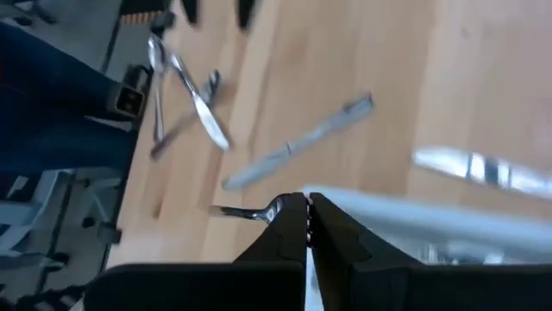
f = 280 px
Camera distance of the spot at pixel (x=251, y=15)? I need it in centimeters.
17.5 cm.

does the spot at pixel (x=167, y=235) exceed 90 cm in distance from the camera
No.

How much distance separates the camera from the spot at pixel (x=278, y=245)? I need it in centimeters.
6.5 cm.

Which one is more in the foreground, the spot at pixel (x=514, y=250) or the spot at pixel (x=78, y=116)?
The spot at pixel (x=514, y=250).

